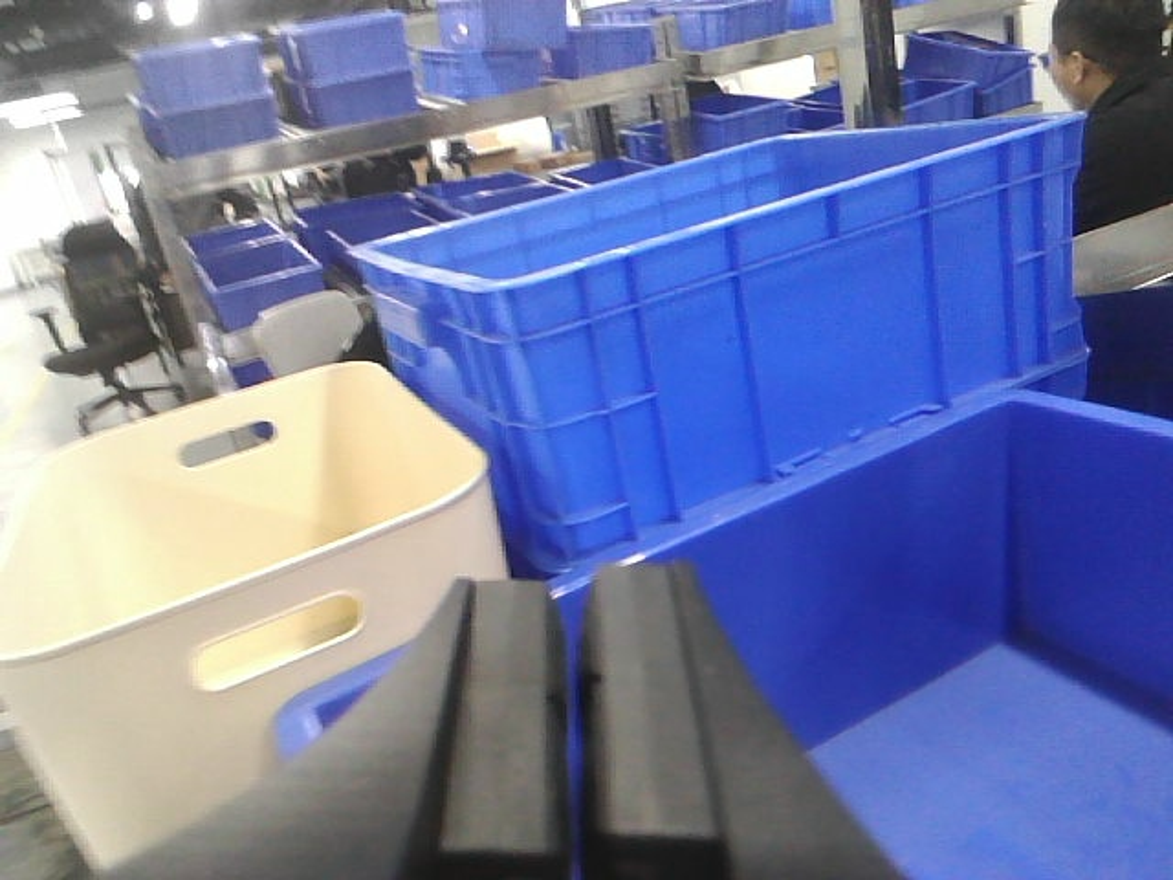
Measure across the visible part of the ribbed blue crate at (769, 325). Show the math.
Actual span ≈ 41.5 cm
Edges: (456, 408), (1069, 247)
Span in the image = √((1069 - 456)² + (408 - 247)²) = 634 px
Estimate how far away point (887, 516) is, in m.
0.539
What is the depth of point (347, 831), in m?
0.065
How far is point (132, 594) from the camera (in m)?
0.689
